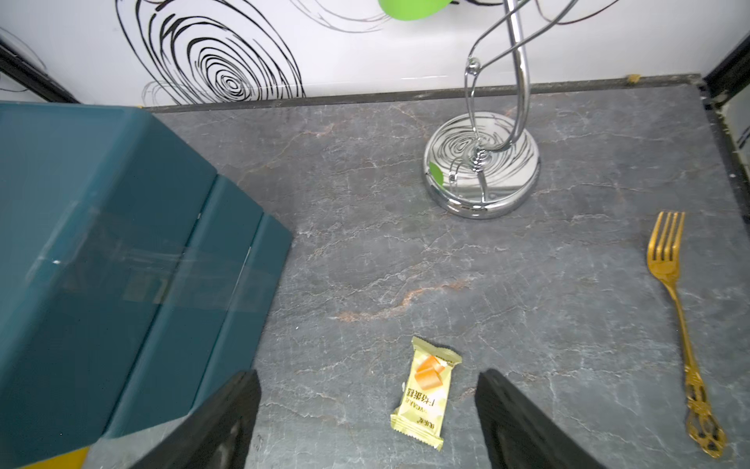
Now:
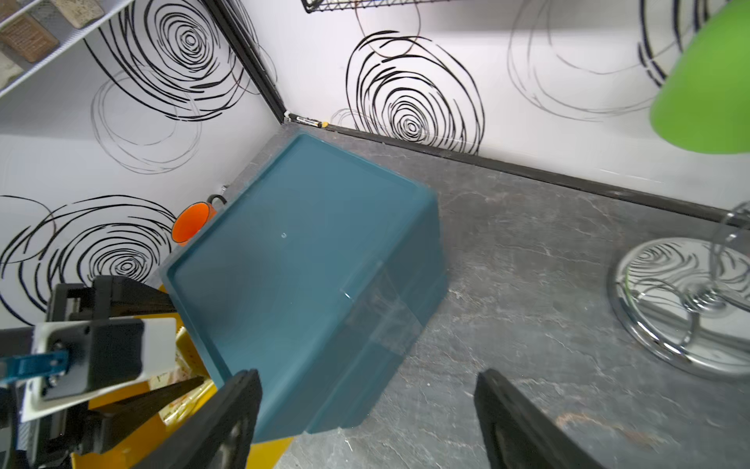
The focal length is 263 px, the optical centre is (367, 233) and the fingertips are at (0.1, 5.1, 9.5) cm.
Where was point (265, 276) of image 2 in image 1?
out of view
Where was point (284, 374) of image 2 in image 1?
out of view
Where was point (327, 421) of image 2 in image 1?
[150, 415]
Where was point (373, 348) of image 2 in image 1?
[181, 313]
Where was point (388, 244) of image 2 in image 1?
[104, 186]
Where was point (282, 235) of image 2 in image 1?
out of view
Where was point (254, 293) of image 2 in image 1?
out of view
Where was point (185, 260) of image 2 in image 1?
out of view
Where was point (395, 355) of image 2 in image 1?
[243, 314]
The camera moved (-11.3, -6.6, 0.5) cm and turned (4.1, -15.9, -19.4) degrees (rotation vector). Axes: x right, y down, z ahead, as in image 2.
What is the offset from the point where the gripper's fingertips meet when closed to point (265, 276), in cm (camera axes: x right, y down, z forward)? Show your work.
In image 1: out of view, so can't triangulate
Depth ≈ 21.7 cm
Right of the camera ≈ -8.5 cm
Down from the camera ≈ 3.3 cm
From the fingertips = (right, down, depth) - fingertips = (-8.5, 3.3, 21.7) - (0.1, 5.1, 9.5) = (-8.6, -1.8, 12.2) cm
Between the fingers? no
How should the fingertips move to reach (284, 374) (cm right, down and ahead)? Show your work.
In image 1: out of view, so can't triangulate
Depth ≈ 17.1 cm
Right of the camera ≈ -5.4 cm
Down from the camera ≈ 8.6 cm
From the fingertips = (right, down, depth) - fingertips = (-5.4, 8.6, 17.1) - (0.1, 5.1, 9.5) = (-5.5, 3.5, 7.6) cm
Between the fingers? no
